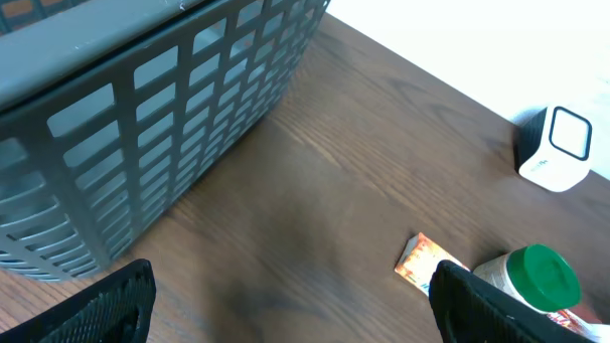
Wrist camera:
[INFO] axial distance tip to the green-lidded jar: 175 mm.
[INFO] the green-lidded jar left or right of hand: Right.
